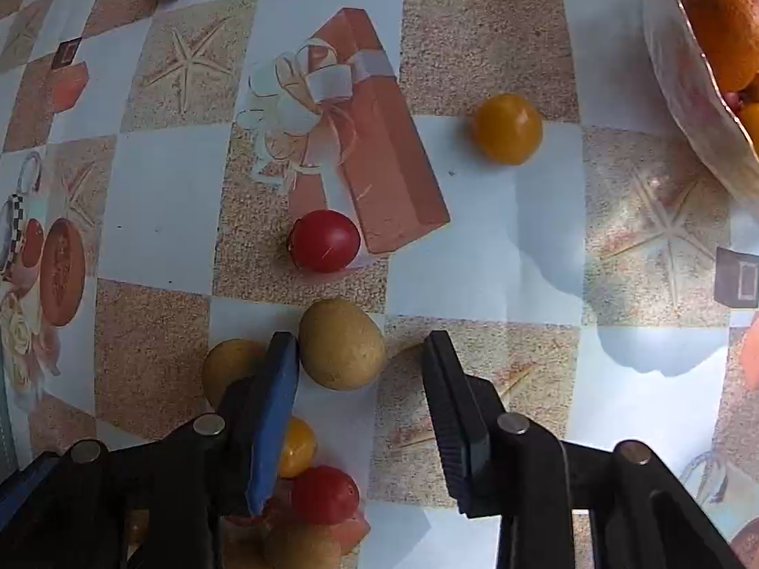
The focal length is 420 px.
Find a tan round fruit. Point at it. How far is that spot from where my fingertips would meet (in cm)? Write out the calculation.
Where the fingertips would meet: pixel (362, 355), depth: about 12.9 cm
Tan round fruit: pixel (340, 338), depth: about 11.3 cm
Ahead = object depth - fingertip depth = 11.3 - 12.9 = -1.6 cm
Right of the fingertips: about -0.6 cm
Down from the fingertips: about -0.9 cm
Distance = sqrt(ahead^2 + right^2 + down^2) = sqrt((-1.6)^2 + (-0.6)^2 + (-0.9)^2) = 1.9 cm
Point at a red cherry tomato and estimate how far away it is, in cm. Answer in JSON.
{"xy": [325, 496], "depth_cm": 11.2}
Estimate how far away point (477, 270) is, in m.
0.127
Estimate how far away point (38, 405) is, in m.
0.166
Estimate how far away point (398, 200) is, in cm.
13.5
